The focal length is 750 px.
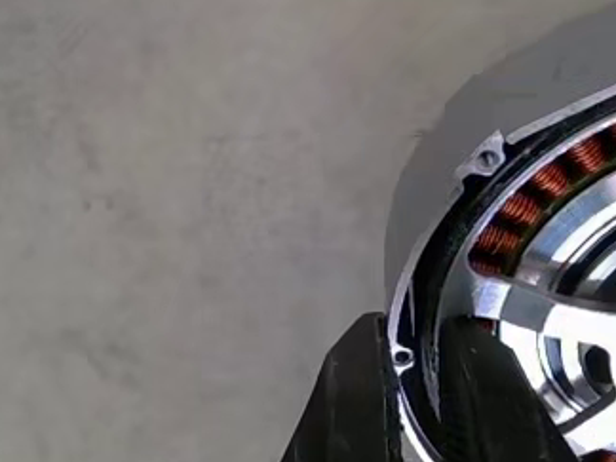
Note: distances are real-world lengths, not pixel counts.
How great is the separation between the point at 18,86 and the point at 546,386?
0.14 metres

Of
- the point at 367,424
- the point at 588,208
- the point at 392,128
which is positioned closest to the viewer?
the point at 367,424

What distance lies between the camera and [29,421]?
0.18m

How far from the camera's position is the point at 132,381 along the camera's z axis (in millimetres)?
177

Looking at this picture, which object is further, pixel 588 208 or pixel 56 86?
pixel 56 86

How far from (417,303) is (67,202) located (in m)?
0.11

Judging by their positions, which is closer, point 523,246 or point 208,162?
point 523,246

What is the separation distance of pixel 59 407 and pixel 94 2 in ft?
0.32

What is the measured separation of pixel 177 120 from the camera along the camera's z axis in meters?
0.17

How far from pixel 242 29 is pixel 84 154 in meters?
0.05

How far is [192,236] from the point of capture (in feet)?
0.57

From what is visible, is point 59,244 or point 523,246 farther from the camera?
point 59,244

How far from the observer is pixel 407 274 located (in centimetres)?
9.9

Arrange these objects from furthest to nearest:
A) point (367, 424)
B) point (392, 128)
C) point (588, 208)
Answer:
point (392, 128) → point (588, 208) → point (367, 424)

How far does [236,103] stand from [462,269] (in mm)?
89

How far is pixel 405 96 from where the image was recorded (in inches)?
6.47

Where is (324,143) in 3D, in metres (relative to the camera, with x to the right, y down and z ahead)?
(0.004, -0.020, 0.168)

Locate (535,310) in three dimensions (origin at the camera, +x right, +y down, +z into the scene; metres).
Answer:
(0.031, 0.011, 0.100)

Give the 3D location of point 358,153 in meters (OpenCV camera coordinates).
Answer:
(0.011, -0.018, 0.167)

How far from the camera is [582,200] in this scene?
0.10 m

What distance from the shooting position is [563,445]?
0.07 m

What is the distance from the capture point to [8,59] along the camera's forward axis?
183 millimetres

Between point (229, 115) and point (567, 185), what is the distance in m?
0.09
